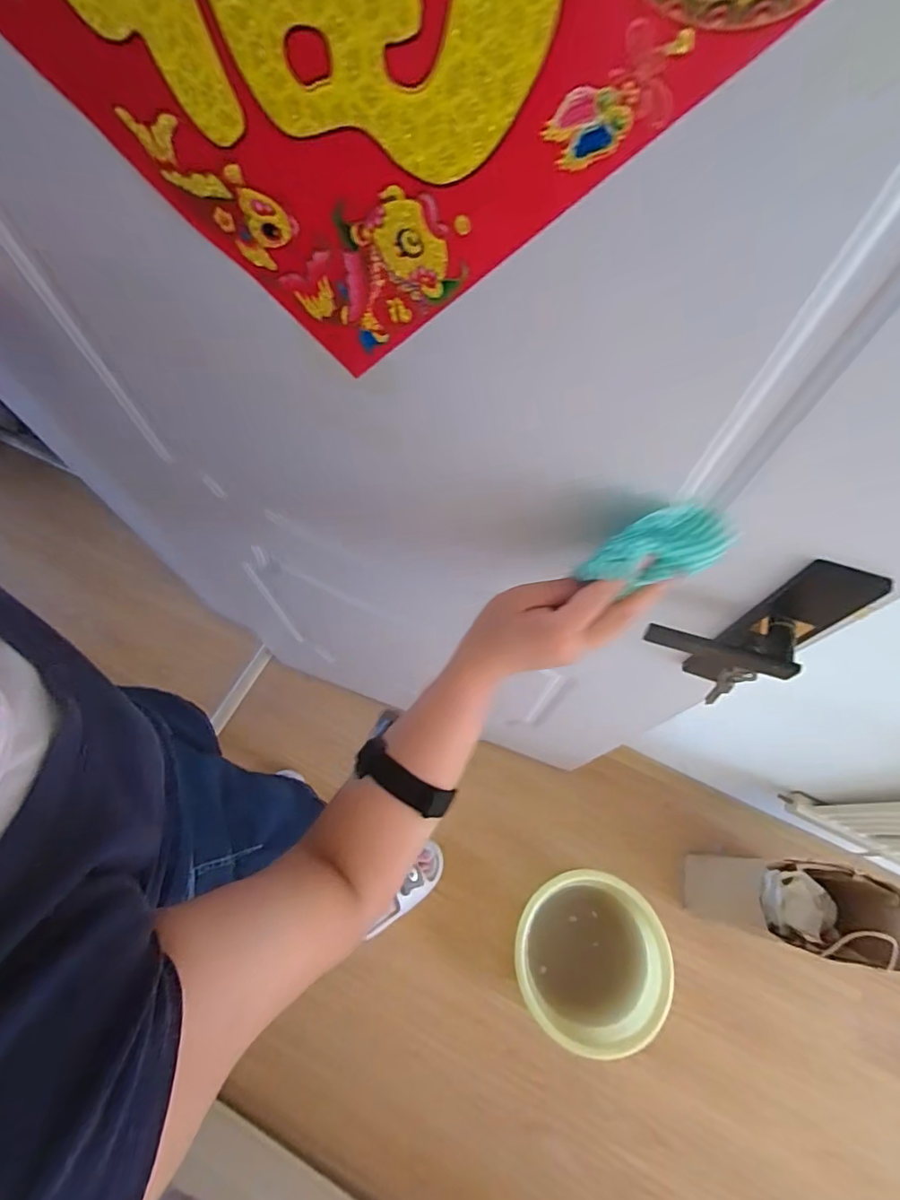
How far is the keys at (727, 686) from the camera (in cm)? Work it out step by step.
Edges: (704, 704), (756, 675)
Real size ≈ 5.8 cm
Apparent size = sqrt((756 - 704)^2 + (704 - 675)^2) = 60 px
Focal length ≈ 510 px
Distance = focal length * real size / apparent size = 510 * 5.8 / 60 = 49.3 cm
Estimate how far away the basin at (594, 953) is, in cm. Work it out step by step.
Edges: (594, 869), (594, 1060)
Real size ≈ 42.2 cm
Apparent size = 1060 - 869 = 191 px
Distance = focal length * real size / apparent size = 510 * 42.2 / 191 = 112.7 cm
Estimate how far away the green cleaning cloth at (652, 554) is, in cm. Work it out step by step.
Edges: (573, 576), (730, 528)
Real size ≈ 11.6 cm
Apparent size = sqrt((730 - 573)^2 + (576 - 528)^2) = 164 px
Distance = focal length * real size / apparent size = 510 * 11.6 / 164 = 36.1 cm
